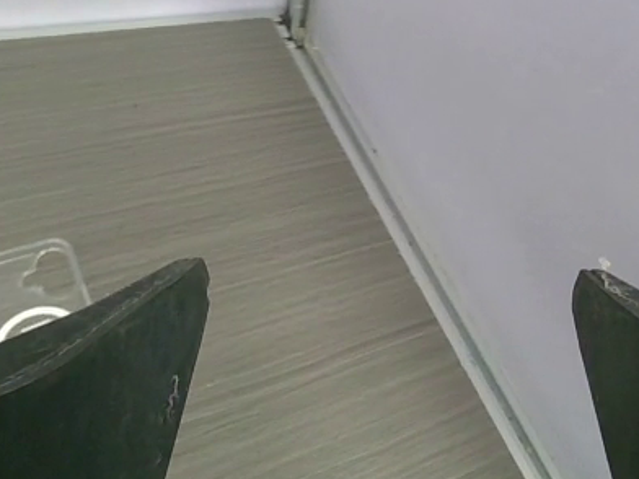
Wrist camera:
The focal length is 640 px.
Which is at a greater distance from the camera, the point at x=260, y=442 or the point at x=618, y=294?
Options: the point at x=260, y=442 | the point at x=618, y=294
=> the point at x=260, y=442
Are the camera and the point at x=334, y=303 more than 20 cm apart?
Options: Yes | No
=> Yes
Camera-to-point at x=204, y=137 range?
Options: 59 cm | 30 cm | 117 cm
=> 59 cm
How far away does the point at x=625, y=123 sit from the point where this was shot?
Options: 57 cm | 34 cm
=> 34 cm
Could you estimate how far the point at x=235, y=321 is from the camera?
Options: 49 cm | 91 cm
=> 49 cm
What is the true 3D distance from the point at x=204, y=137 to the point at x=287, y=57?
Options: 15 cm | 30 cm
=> 15 cm
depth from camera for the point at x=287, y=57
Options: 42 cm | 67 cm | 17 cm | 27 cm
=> 67 cm
